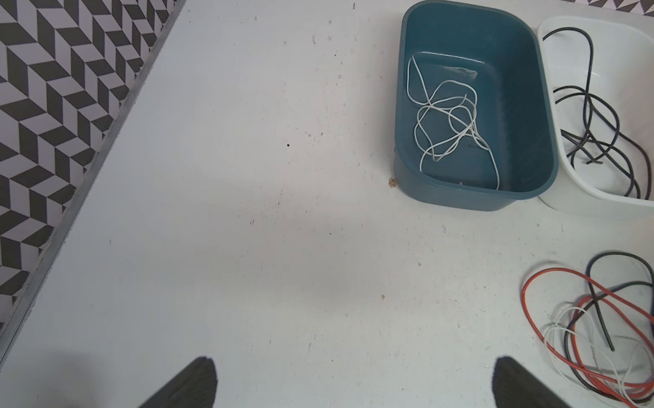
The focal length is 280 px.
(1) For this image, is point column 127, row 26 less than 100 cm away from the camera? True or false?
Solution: true
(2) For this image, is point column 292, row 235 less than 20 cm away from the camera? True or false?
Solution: false
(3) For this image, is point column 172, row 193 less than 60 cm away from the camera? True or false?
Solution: true
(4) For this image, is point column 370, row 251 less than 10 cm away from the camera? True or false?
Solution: false
